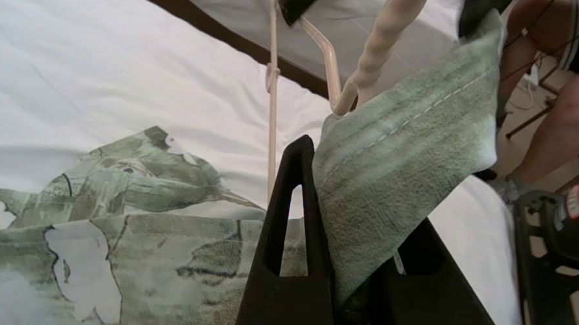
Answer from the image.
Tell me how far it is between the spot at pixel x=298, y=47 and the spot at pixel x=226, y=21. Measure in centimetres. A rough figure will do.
20 cm.
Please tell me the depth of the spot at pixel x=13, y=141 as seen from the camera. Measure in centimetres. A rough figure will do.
37 cm.
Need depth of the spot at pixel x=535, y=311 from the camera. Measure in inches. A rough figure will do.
17 in.
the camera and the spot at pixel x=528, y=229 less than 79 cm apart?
Yep.
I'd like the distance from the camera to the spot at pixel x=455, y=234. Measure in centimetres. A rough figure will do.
48 cm.
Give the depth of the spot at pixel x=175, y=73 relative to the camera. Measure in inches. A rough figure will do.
19 in.
